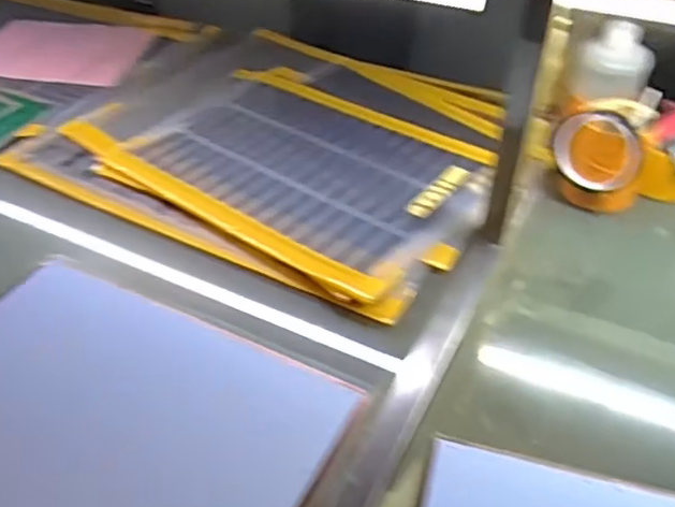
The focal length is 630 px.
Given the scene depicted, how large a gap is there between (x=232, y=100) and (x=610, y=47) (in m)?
0.495

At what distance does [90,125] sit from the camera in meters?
0.892

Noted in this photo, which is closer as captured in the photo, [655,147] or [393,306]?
[393,306]

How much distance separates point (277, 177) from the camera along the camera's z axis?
0.793 metres

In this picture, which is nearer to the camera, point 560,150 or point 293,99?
point 560,150

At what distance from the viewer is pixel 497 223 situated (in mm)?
688

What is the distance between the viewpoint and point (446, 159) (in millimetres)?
821

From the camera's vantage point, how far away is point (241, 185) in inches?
30.72

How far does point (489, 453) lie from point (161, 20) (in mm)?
956

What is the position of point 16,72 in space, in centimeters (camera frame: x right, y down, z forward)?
(-53.8, -30.2, 104.8)

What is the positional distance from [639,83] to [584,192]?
0.434 ft

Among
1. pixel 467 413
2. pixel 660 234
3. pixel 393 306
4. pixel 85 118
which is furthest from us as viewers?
pixel 85 118

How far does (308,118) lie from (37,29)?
1.919ft

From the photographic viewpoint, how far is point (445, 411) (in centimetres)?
56.2

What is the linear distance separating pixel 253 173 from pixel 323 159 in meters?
0.096

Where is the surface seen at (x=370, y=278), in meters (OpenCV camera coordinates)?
(0.033, 0.026, 0.645)

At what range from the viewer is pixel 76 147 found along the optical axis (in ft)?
2.816

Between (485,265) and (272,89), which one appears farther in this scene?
(272,89)

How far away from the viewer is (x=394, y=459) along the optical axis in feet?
1.716

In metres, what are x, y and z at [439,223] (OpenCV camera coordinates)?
(0.114, -0.033, 0.726)

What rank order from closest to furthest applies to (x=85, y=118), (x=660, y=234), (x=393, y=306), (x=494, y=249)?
(x=393, y=306) → (x=494, y=249) → (x=660, y=234) → (x=85, y=118)

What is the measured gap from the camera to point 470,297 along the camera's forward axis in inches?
26.03

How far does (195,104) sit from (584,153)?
0.525 meters
